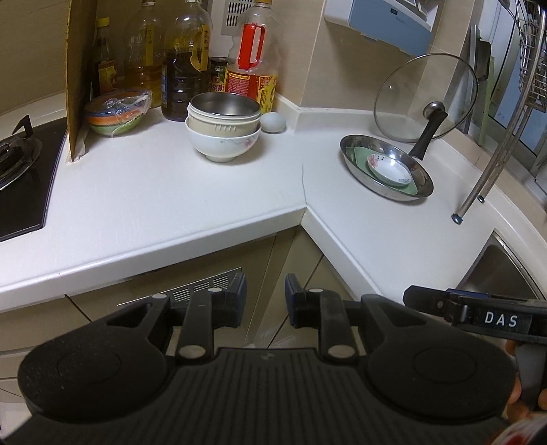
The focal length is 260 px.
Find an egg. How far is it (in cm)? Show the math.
Pixel: (272, 122)
Opposite edges: (273, 111), (273, 134)
Span in pixels = 134 − 111 = 23 px
Real span ≈ 4.8 cm
Depth = focal length × real span ÷ span in pixels = 260 × 4.8 ÷ 23 = 54.3 cm
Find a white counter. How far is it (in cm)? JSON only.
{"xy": [171, 191], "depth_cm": 34.4}
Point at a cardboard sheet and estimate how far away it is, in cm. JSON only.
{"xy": [77, 78], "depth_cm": 32.2}
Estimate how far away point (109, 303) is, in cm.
30.3
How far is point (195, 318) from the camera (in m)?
0.08
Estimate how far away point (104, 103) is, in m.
0.36
